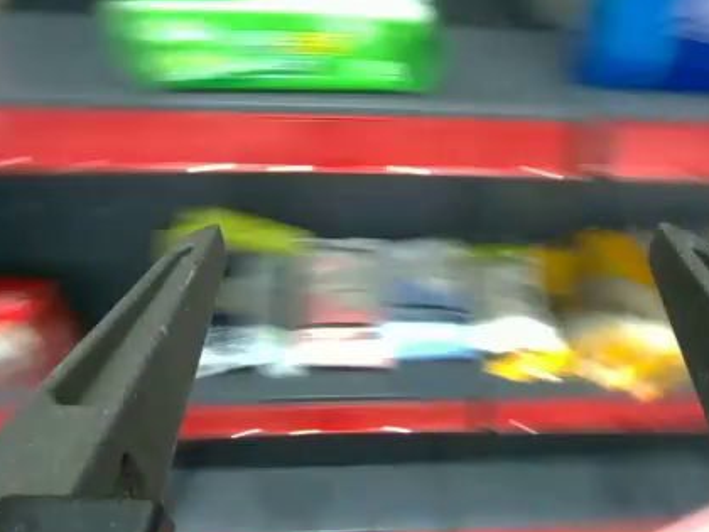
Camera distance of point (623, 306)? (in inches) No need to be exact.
Approximately 29 inches.
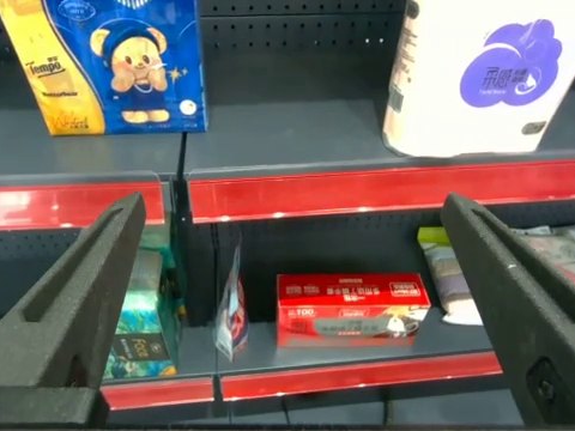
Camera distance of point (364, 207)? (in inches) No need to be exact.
Approximately 15 inches.
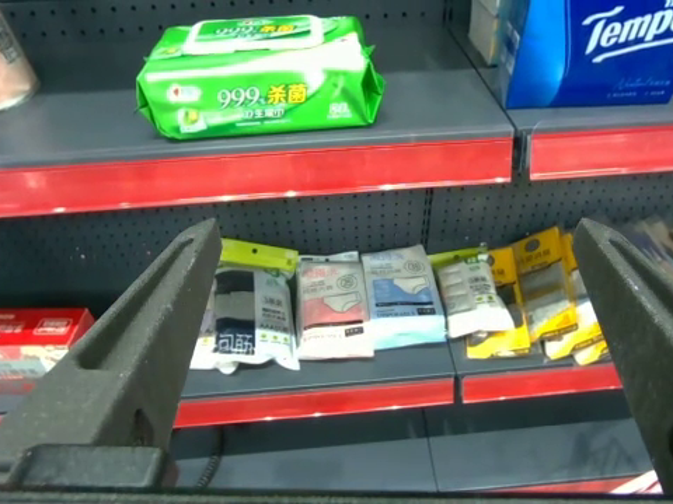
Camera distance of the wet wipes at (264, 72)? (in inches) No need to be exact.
Approximately 14 inches.
